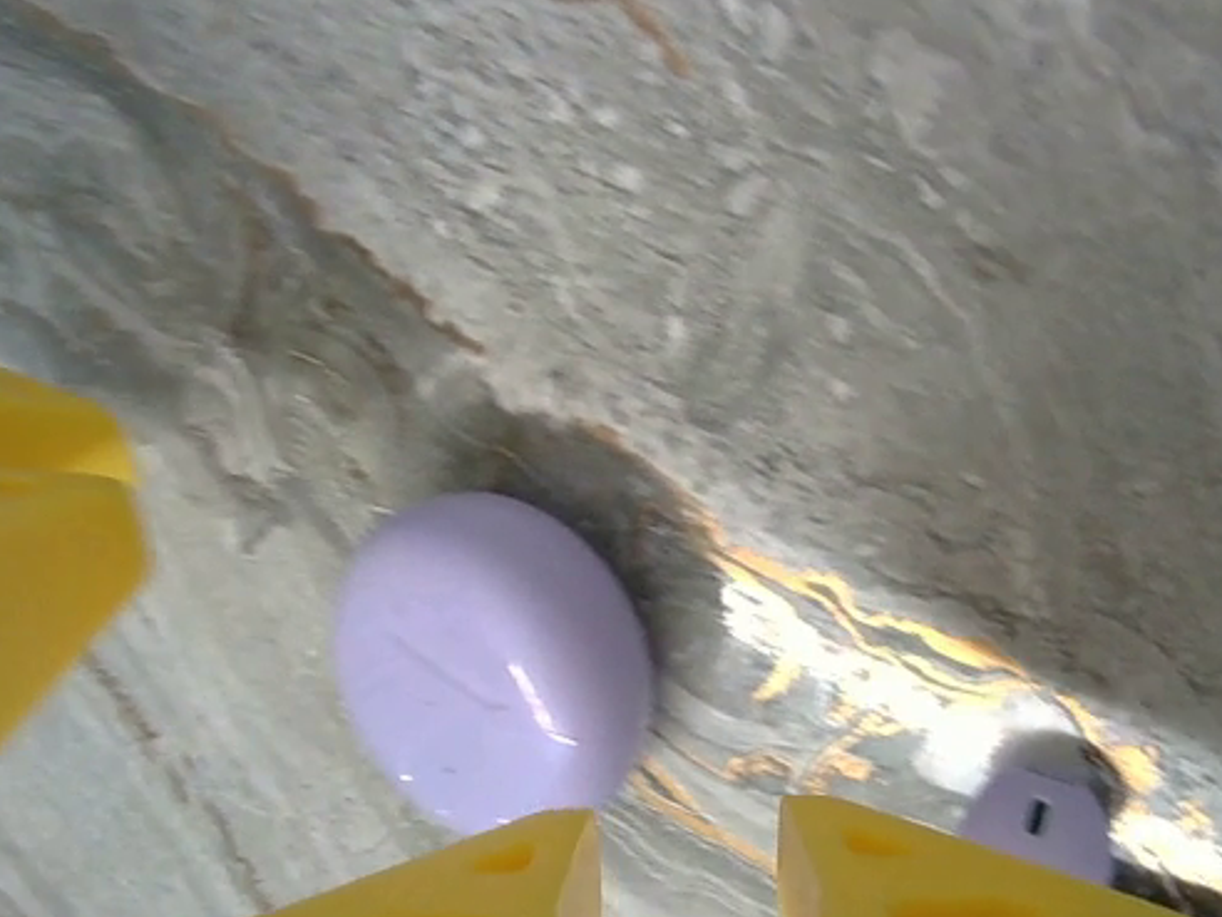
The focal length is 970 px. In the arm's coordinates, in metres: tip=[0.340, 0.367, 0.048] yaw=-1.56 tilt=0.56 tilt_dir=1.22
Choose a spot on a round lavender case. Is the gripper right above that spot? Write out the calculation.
Round lavender case: at (493, 657)
Where the gripper would land: (822, 699)
Error right in the picture: about -0.035 m
Error up in the picture: about 0.006 m
Picture right, in the arm's axes = (cos(yaw), sin(yaw)) = (cos(-1.56), sin(-1.56)) = (0.011, -1.000)
Picture up, in the arm's axes = (-sin(yaw), cos(yaw)) = (1.000, 0.011)
Move = error right * picture right + error up * picture up = -0.035 * (0.011, -1.000) + 0.006 * (1.000, 0.011) = (0.006, 0.035) m
Goal = tip + move = (0.340, 0.367) + (0.006, 0.035) = (0.346, 0.402) m
Distance to move = sqrt(0.006^2 + 0.035^2) = 0.036 m
Lined up (within 0.02 m)? 0.036 >= 0.02, so no
